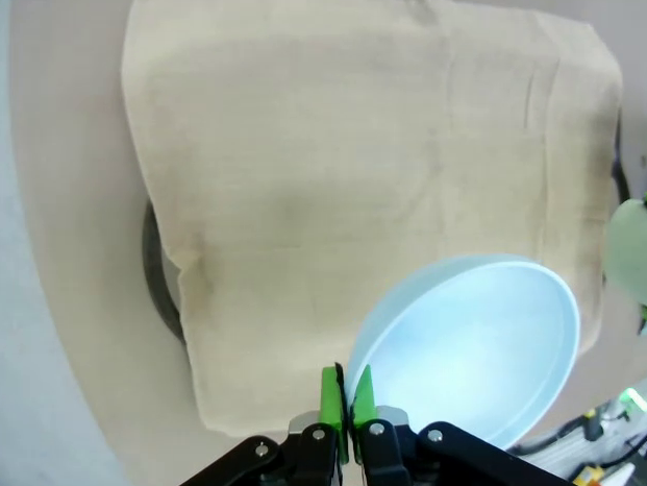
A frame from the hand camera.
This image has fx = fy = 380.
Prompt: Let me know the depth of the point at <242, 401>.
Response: 288 mm

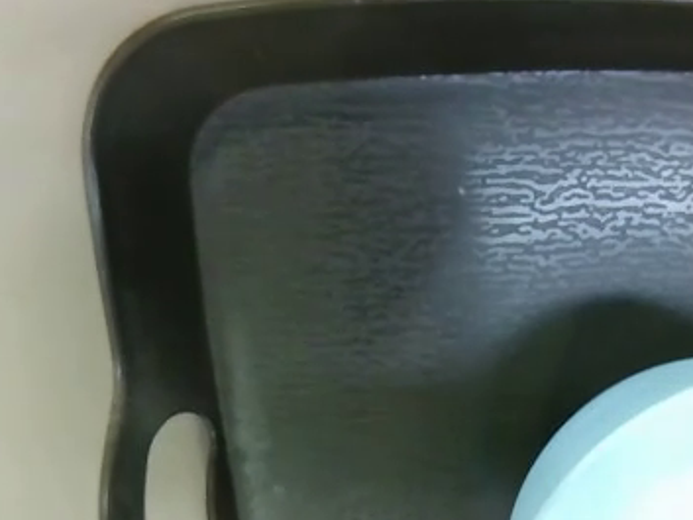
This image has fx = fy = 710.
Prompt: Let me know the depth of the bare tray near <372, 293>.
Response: 189 mm

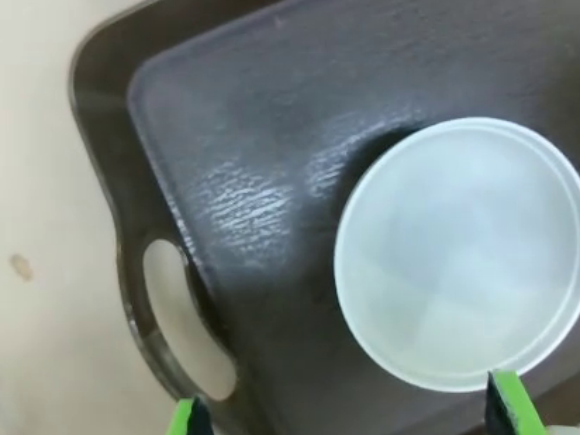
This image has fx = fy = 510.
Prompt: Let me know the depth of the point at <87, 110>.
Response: 218 mm

